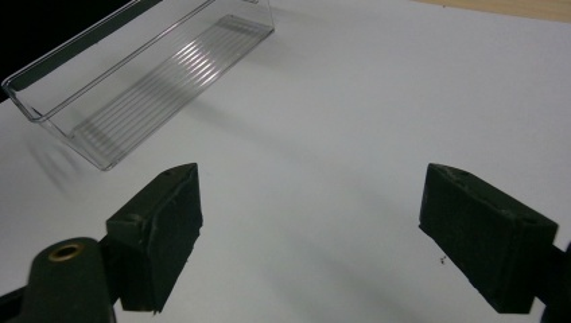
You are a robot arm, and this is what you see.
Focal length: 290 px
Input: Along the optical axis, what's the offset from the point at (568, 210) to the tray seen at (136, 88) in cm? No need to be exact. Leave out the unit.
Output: 17
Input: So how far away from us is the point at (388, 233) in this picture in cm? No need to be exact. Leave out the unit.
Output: 19
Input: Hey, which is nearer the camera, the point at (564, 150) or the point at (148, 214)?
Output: point at (148, 214)
